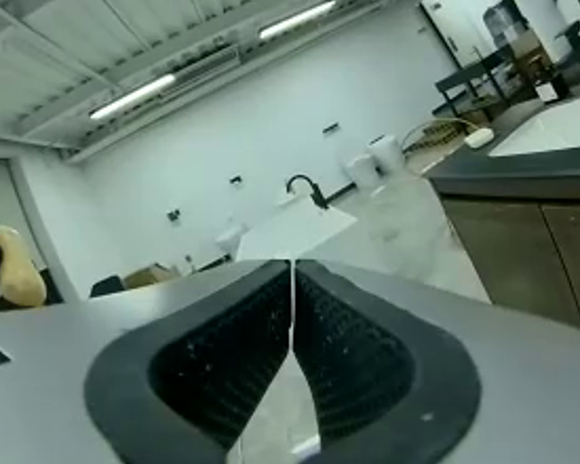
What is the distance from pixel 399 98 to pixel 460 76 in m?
1.644

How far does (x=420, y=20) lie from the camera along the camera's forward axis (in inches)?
169.28

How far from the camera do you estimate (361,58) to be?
14.547 ft

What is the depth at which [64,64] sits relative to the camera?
99.62 inches

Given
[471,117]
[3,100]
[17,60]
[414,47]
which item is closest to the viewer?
[17,60]

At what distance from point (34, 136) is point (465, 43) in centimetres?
655.3

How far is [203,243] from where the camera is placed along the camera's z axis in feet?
16.393

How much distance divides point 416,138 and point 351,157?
3.733 ft

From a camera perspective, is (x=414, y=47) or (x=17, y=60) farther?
(x=414, y=47)

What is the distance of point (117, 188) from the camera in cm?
469.1

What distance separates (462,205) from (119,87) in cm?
400.3

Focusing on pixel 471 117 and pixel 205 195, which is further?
pixel 205 195

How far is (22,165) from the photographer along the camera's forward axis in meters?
3.310

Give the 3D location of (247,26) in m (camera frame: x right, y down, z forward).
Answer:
(-0.603, -2.723, 3.652)

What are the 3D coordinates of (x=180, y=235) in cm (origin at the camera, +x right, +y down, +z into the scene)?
(-166.7, 10.5, 493.3)

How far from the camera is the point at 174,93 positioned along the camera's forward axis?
13.676 feet

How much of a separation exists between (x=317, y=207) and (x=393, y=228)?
842mm

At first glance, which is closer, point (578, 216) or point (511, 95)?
point (578, 216)

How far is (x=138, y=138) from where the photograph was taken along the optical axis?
4529 mm

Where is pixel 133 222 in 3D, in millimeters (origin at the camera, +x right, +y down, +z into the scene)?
(-2406, -32, 4835)

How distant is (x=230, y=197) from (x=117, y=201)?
5.933 feet

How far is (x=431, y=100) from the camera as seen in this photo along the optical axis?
183.78 inches

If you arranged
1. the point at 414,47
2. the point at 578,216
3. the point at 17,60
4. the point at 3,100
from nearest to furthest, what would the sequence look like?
the point at 578,216 → the point at 17,60 → the point at 3,100 → the point at 414,47
